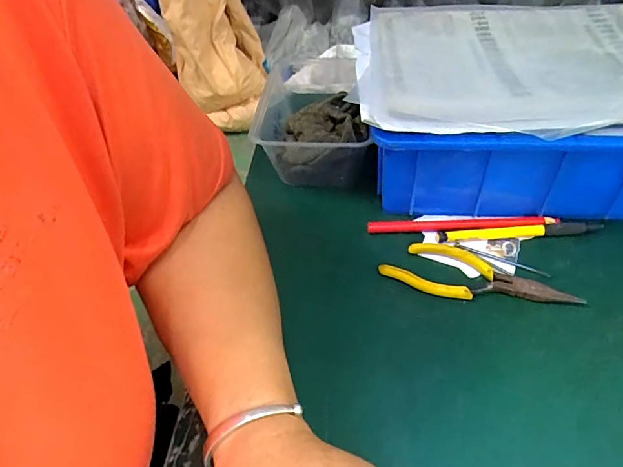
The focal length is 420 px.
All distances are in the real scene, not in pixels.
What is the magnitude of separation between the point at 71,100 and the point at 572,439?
0.999 feet

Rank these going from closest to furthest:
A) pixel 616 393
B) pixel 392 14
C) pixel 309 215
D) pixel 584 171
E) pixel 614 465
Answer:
pixel 614 465 → pixel 616 393 → pixel 584 171 → pixel 309 215 → pixel 392 14

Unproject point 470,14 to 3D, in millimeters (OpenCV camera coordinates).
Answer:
(168, -230, 434)

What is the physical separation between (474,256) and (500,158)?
0.253ft

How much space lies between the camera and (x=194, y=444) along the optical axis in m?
0.253

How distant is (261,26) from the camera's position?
2.070 m

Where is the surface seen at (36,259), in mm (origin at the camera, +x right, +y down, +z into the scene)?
(-96, 9, 157)

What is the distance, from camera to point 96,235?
0.577 feet

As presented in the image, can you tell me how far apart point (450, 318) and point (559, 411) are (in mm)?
85

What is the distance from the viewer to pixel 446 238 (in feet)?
1.133

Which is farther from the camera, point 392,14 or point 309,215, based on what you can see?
point 392,14

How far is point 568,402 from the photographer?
9.95 inches

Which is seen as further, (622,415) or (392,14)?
(392,14)

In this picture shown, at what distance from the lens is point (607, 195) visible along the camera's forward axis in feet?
1.081

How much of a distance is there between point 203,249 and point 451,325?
17.5 cm

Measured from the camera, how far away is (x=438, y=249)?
33.5 cm

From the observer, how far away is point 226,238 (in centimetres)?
27.3

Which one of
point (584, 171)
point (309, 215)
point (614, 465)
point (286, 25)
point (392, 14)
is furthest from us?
point (286, 25)

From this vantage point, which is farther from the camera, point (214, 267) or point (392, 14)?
point (392, 14)

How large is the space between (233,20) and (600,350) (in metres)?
2.161

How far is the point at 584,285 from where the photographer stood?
1.015 ft

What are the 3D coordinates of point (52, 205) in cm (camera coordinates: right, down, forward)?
(-9.2, -1.0, 16.0)

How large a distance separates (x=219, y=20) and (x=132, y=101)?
1822 millimetres
